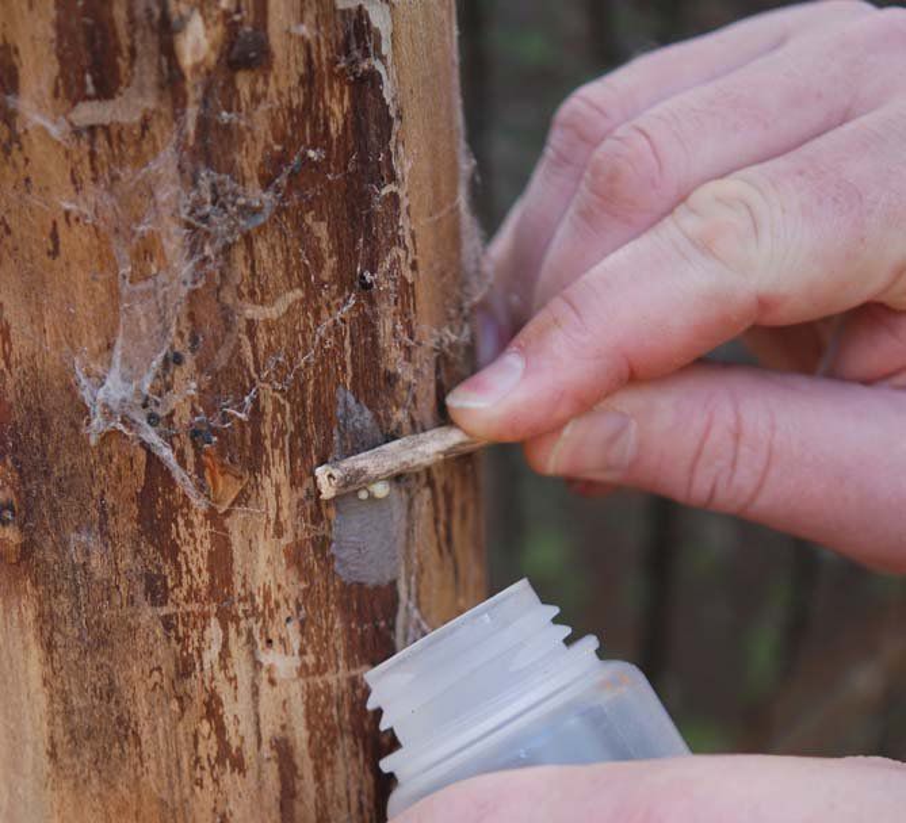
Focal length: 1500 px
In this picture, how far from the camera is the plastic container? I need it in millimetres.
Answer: It's 233 mm away.
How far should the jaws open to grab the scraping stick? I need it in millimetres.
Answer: 5 mm
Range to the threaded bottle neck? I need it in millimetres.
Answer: That's 233 mm.
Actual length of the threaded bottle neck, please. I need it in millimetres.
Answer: It comes to about 32 mm.
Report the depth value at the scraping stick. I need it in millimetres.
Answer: I'd estimate 241 mm.
